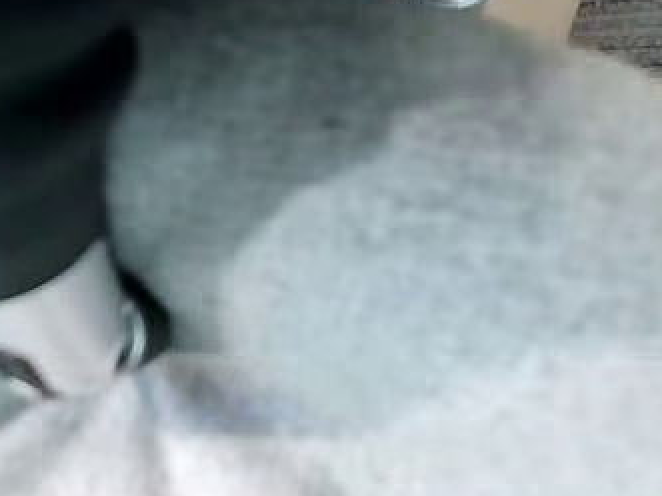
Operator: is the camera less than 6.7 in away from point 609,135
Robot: Yep
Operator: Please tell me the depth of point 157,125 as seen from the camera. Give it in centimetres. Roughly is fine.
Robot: That's 8 cm.
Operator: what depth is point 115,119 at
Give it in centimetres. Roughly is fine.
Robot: It's about 7 cm away.
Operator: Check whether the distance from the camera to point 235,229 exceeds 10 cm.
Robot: Nope
